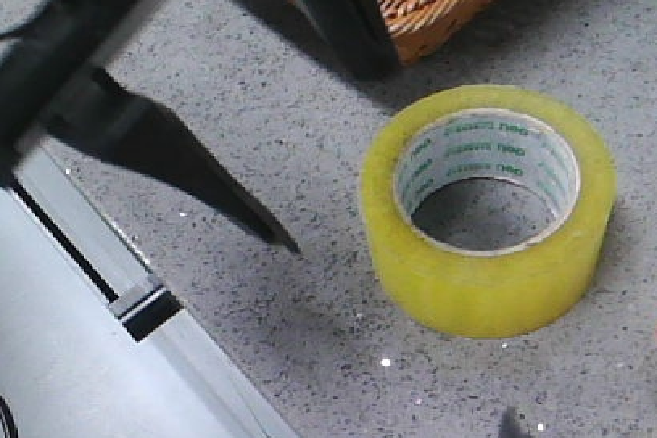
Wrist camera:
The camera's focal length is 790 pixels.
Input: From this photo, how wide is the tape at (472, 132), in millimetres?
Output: 103 mm.
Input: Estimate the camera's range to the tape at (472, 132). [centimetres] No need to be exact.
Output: 38 cm.
